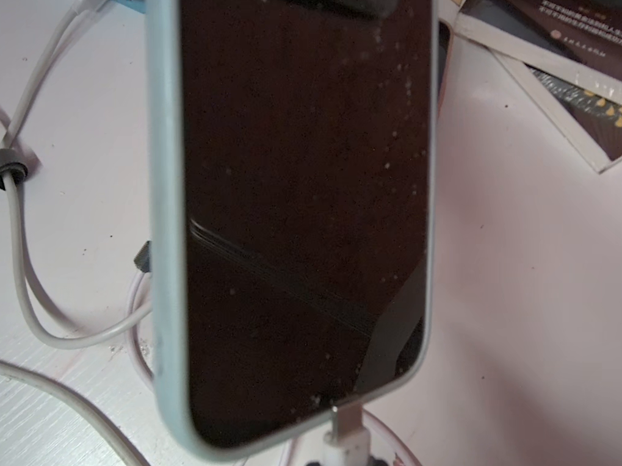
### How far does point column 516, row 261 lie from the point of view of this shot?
~8.8 inches.

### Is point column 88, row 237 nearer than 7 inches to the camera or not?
No.

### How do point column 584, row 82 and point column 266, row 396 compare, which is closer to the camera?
Point column 266, row 396.

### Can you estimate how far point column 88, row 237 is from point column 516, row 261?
~9.6 inches.

